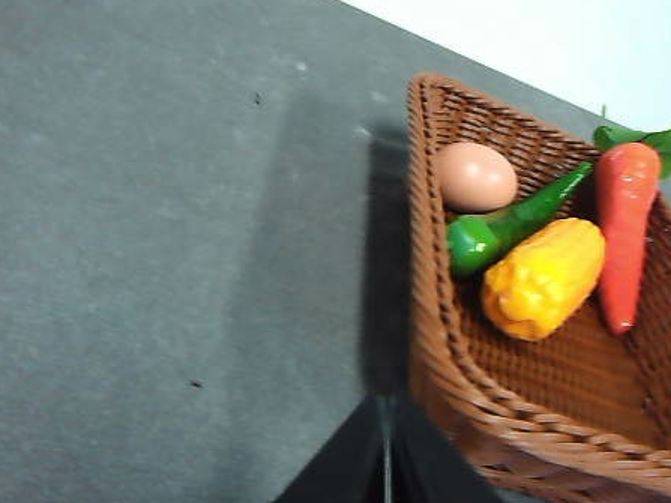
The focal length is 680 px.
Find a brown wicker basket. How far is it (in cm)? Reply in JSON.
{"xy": [572, 383], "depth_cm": 35.4}
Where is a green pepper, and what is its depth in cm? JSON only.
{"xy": [505, 225], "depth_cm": 38.6}
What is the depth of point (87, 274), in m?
0.283
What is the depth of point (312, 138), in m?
0.458
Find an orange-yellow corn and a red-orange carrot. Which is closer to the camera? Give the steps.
Orange-yellow corn: pixel (545, 277), depth ≈ 32.8 cm
Red-orange carrot: pixel (628, 228), depth ≈ 43.1 cm
Compare the depths: 32.8 < 43.1
Answer: orange-yellow corn
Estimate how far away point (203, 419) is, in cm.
25.4
